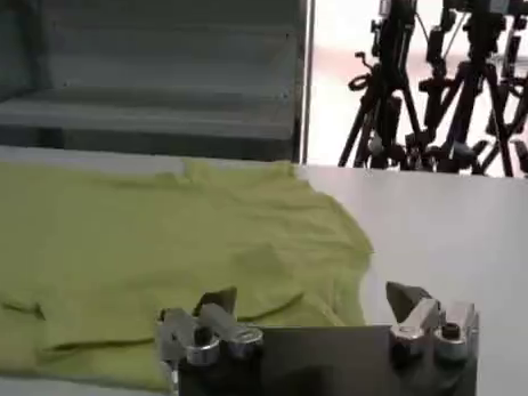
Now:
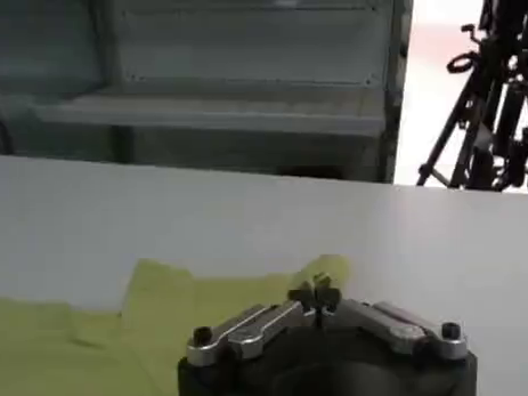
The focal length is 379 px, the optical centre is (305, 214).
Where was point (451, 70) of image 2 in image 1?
[352, 87]
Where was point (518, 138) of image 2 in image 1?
[400, 143]
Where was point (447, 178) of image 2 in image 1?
hidden
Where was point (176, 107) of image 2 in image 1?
[107, 113]
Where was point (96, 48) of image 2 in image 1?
[25, 56]
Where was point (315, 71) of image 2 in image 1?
[237, 85]
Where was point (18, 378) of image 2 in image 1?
[11, 257]
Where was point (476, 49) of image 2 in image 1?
[368, 72]
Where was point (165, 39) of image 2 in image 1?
[97, 51]
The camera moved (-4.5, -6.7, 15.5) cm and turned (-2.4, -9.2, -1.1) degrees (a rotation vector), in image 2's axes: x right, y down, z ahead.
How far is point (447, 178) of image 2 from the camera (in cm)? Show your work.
Same point in image 1: hidden, so can't triangulate
Depth ≈ 117.6 cm
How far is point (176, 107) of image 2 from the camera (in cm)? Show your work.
Same point in image 1: (107, 113)
Lens distortion: small
Corrected for the turn = (107, 113) rotated by (2.4, 9.2, 1.1) degrees = (179, 100)
Disparity in y = 100 - 107 = -7 px, too small to triangulate
Depth ≈ 95.3 cm
